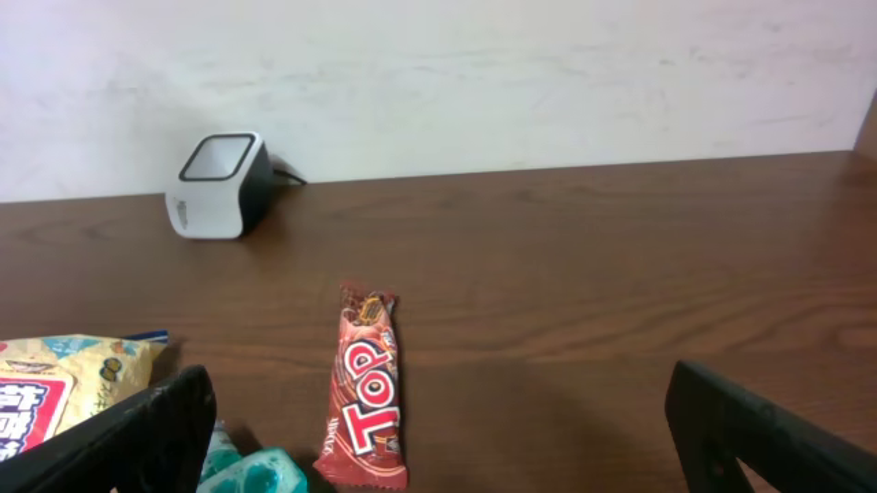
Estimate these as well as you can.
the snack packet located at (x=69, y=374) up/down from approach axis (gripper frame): 106 millimeters down.
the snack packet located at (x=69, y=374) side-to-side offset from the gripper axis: 215 millimeters to the left.
